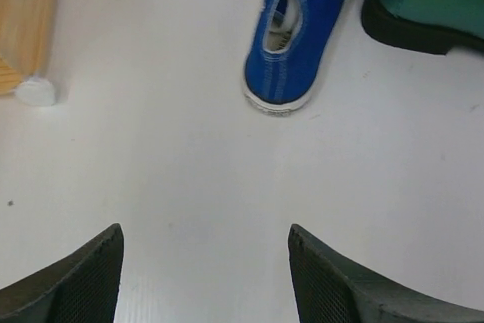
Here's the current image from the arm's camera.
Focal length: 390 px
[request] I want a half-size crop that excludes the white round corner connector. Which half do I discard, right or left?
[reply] Left.
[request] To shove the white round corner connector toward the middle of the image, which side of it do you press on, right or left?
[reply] Left.
